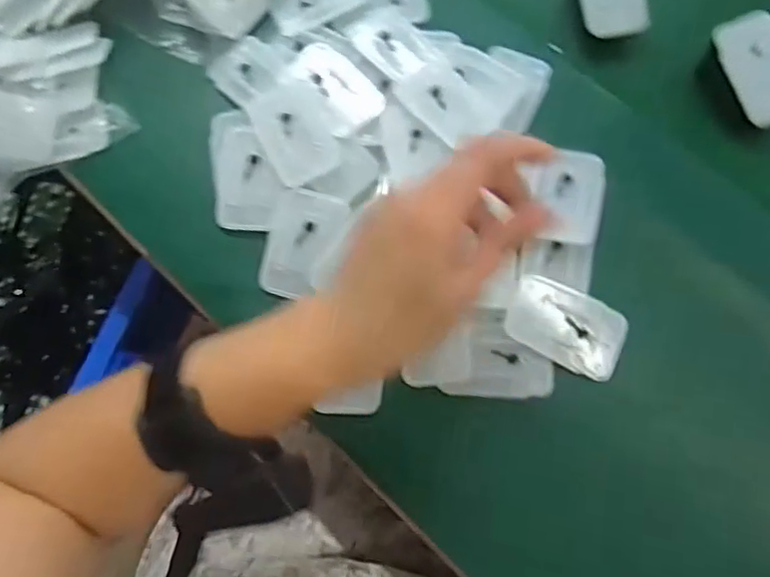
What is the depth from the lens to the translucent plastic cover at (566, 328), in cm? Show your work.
Edges: (507, 305), (621, 352)
True size parallel to the image plane: about 7.5 cm
Size in the image = sqrt((621 - 507)^2 + (352 - 305)^2) = 123 px
Focal length: about 610 px
Distance from the camera = focal length * true size / size in the image = 610 * 7.5 / 123 = 37.2 cm
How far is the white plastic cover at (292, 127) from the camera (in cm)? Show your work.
Edges: (272, 84), (315, 179)
True size parallel to the image plane: about 7.0 cm
Size in the image = sqrt((315 - 272)^2 + (179 - 84)^2) = 104 px
Distance from the camera = focal length * true size / size in the image = 610 * 7.0 / 104 = 41.1 cm
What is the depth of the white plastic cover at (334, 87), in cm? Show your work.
Edges: (301, 49), (369, 125)
True size parallel to the image plane: about 6.9 cm
Size in the image = sqrt((369 - 301)^2 + (125 - 49)^2) = 102 px
Distance from the camera = focal length * true size / size in the image = 610 * 6.9 / 102 = 41.3 cm
